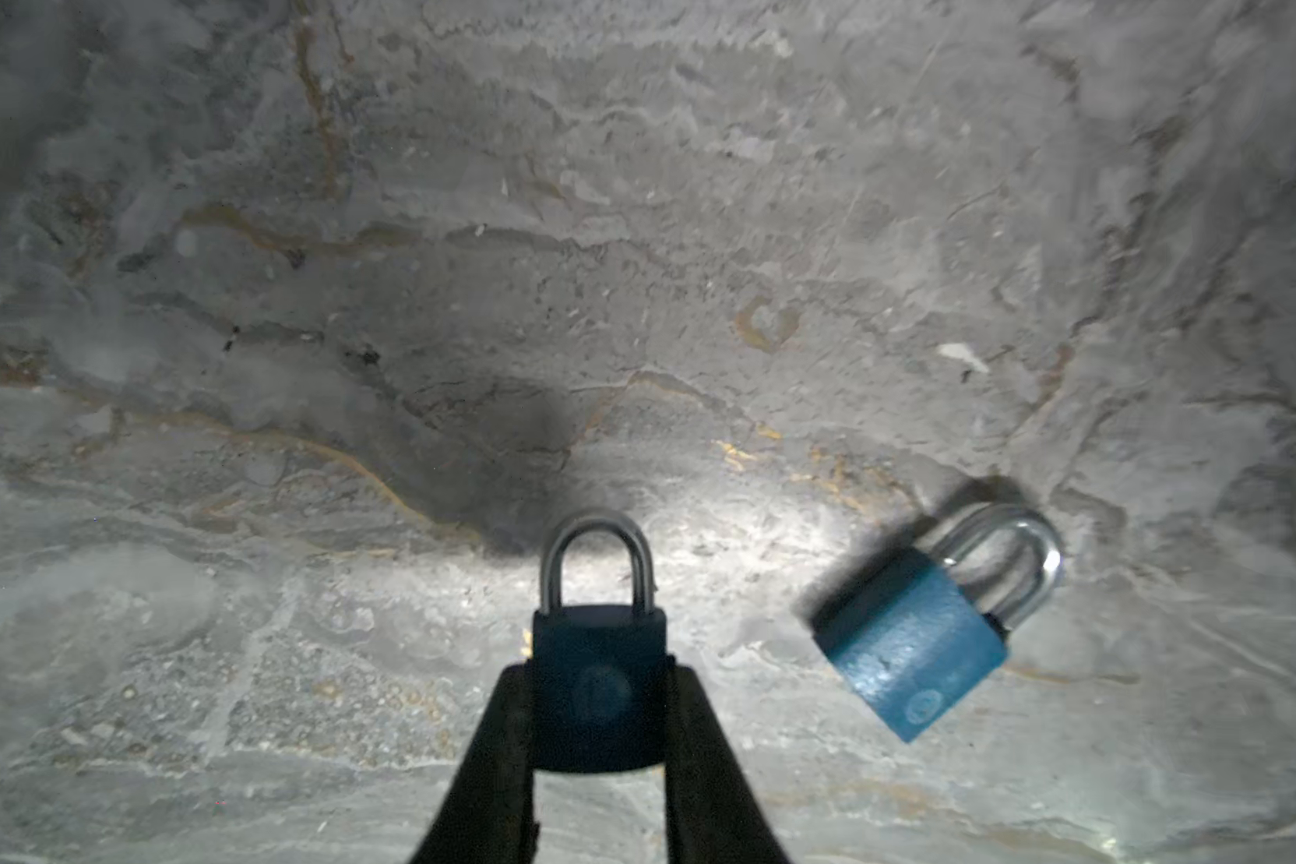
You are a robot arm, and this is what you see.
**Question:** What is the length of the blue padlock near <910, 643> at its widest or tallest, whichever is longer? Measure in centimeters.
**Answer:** 6.1 centimeters

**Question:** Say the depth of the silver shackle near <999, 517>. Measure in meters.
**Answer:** 0.127 meters

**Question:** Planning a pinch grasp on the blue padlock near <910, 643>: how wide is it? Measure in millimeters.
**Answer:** 35 millimeters

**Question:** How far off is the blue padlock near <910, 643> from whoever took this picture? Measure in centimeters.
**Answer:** 12.7 centimeters

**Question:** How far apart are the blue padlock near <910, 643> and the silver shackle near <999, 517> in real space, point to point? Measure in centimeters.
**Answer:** 3.6 centimeters

